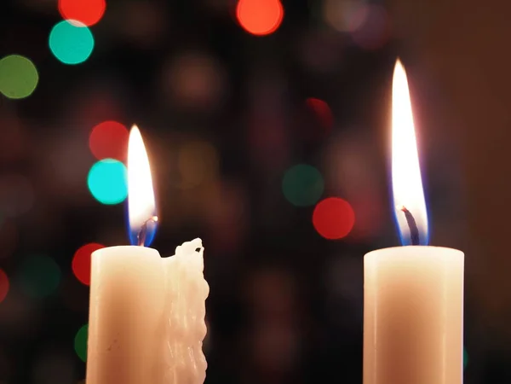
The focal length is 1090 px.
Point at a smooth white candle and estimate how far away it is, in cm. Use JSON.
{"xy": [412, 281], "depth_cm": 22.8}
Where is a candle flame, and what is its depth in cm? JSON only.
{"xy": [405, 165], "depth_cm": 24.2}
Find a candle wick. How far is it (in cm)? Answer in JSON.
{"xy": [411, 226], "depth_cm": 23.7}
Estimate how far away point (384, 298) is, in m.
0.229
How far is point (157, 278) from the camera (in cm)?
25.2
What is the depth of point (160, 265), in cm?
25.4
